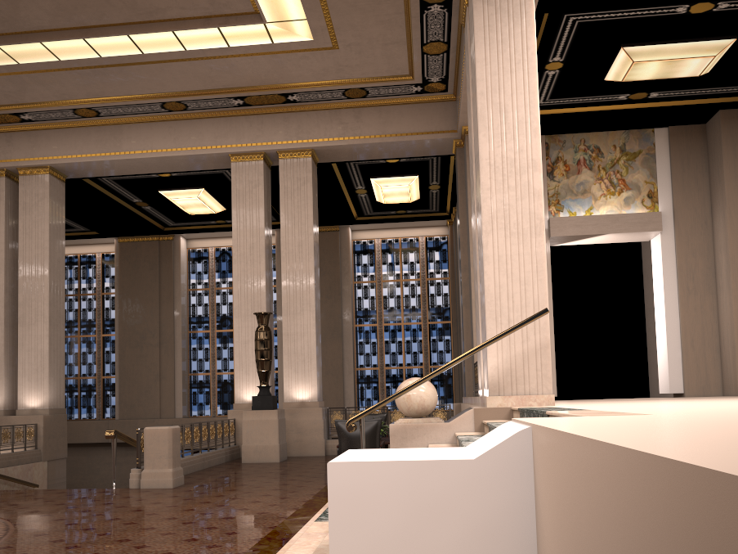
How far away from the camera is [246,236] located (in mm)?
15244

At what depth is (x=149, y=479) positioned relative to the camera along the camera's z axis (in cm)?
926

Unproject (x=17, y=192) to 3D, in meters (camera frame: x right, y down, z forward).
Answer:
(-7.94, -1.89, 16.39)

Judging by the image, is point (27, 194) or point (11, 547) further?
point (27, 194)

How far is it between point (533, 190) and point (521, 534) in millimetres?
5740

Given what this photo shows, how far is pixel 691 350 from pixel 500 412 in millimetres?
7833

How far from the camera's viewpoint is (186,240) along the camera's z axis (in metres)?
23.0

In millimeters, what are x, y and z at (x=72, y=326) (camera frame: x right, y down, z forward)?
(-9544, 1573, 22935)

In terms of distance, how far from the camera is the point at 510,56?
8582 mm

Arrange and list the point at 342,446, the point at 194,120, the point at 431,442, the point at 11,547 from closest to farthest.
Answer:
the point at 11,547 → the point at 431,442 → the point at 342,446 → the point at 194,120

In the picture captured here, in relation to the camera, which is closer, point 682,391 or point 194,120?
point 682,391

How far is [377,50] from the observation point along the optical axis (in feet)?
43.8

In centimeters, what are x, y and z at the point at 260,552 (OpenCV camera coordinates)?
(-79, 201, 508)

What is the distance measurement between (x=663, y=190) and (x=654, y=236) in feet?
3.06

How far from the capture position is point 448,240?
2233cm

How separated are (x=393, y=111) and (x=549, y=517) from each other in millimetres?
13209

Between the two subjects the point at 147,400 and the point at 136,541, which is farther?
the point at 147,400

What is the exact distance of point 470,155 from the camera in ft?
32.8

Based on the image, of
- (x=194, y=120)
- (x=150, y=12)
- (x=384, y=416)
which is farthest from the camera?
(x=194, y=120)

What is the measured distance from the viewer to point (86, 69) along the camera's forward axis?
1367 cm

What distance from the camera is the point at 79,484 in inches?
855

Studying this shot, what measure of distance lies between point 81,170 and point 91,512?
10.8 metres

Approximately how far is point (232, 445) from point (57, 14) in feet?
26.8
